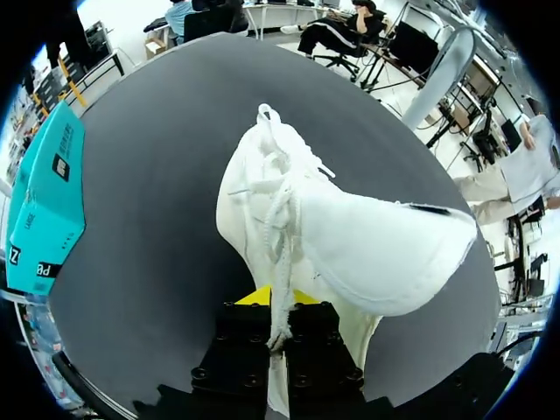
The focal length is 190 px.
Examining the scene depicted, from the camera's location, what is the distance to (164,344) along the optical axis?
0.530ft

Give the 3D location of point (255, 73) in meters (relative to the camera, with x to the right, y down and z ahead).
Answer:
(-0.056, -0.341, 0.348)

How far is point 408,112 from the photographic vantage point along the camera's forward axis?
0.589 m

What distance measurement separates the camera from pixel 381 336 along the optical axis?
0.187m

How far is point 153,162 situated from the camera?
247mm

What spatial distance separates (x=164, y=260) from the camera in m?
0.200

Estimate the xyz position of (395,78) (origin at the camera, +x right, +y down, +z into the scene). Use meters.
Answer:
(1.916, -2.237, 1.945)

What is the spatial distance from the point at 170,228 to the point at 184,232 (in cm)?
2.3

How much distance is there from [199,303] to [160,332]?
79 mm

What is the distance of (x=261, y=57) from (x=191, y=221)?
49.5 centimetres

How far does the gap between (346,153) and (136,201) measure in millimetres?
342

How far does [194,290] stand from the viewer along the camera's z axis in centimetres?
19.3

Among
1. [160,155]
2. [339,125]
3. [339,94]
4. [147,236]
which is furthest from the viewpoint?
[339,94]

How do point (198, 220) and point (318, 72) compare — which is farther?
point (318, 72)

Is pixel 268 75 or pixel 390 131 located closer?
pixel 390 131

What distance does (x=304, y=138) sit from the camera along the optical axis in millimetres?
280

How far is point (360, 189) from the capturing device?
0.257 metres
